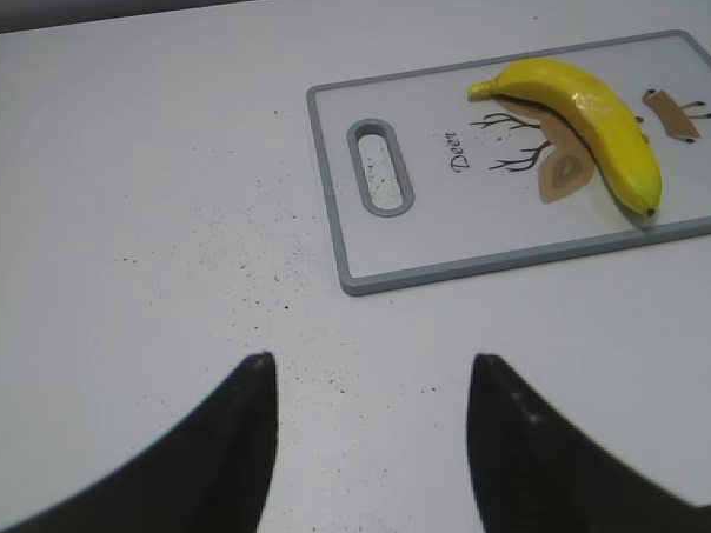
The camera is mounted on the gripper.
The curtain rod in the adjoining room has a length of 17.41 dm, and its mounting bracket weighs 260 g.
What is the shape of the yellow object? Long and curved
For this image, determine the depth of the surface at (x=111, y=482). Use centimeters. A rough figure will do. 7
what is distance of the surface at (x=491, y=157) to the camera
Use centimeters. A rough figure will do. 46
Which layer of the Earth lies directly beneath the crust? The mantle
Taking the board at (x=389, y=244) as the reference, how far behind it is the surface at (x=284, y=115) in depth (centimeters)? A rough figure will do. 9
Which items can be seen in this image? A banana, a grey-rimmed board, a white surface and two dark gripper fingers are visible.
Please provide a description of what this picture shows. A yellow banana lies on a white board with a grey rim and a deer design, on a white surface speckled with dark marks, with two dark gripper fingers visible at the bottom.
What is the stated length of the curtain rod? The stated length of the curtain rod is 17.41 dm.
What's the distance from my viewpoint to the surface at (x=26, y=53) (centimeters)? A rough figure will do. 59
